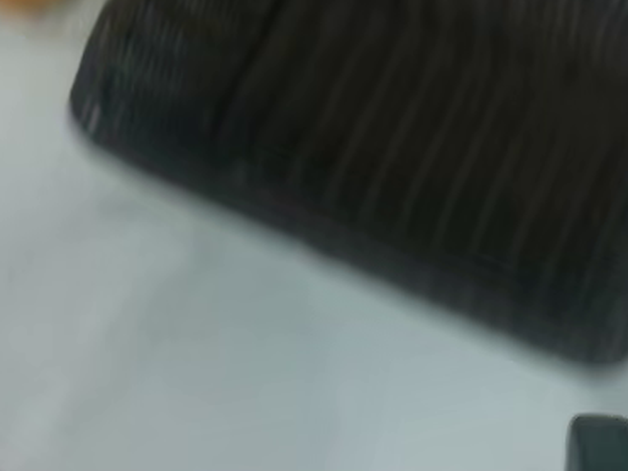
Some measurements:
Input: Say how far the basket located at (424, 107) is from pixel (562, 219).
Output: It comes to 9.9 cm.
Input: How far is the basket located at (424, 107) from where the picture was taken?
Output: Around 56.5 cm.
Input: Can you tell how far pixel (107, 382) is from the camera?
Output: I'd estimate 58.6 cm.
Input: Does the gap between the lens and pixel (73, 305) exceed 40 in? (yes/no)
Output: No
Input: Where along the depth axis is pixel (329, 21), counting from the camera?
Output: I'd estimate 58.7 cm.
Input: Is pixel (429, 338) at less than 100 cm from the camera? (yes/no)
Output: Yes
